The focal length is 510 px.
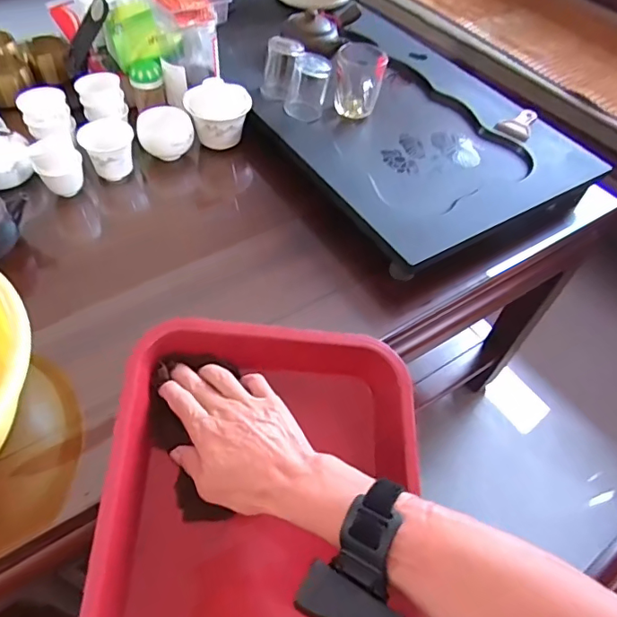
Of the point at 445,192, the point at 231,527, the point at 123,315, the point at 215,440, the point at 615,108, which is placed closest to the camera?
the point at 215,440

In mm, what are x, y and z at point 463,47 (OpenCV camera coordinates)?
(367, -620, 1210)

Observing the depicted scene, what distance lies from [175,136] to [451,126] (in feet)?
1.278

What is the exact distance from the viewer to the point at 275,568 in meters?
0.466

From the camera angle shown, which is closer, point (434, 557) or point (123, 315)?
point (434, 557)

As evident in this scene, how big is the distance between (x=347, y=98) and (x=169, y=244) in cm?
35.3

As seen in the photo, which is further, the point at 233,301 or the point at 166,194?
the point at 233,301

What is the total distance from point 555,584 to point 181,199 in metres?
0.658

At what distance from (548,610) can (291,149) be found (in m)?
0.559

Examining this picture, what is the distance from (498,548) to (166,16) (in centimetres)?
69.0

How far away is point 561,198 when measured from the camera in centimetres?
71.7

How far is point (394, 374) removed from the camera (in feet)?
1.625

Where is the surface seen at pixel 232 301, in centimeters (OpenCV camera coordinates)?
(-13.2, -1.2, 88.0)

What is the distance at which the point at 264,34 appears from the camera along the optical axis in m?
0.803

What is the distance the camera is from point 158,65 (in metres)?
0.725

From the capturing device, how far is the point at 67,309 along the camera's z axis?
2.510ft

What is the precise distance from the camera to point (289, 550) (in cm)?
47.5

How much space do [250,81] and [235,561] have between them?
68.2 cm

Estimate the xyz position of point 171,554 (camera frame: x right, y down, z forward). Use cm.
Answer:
(-11.9, 21.3, 43.6)

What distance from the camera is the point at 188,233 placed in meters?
0.807

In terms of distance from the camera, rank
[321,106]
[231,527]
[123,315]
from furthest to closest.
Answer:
[123,315] → [321,106] → [231,527]

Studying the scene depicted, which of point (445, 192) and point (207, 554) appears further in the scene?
point (445, 192)

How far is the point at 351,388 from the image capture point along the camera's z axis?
0.510 meters
